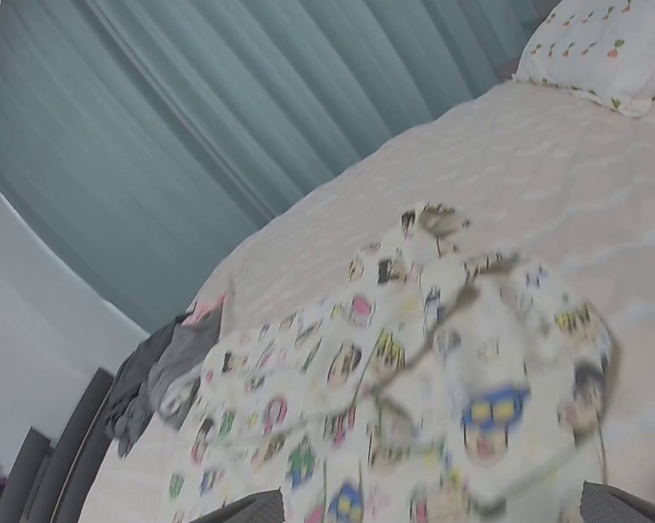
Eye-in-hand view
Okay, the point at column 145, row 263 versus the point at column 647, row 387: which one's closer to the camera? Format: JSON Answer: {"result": "point at column 647, row 387"}
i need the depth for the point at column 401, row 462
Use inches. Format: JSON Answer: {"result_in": 7.7}
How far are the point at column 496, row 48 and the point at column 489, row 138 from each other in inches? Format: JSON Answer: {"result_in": 40.0}
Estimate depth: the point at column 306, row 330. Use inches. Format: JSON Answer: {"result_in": 18.5}
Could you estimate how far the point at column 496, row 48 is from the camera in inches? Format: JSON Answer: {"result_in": 47.7}
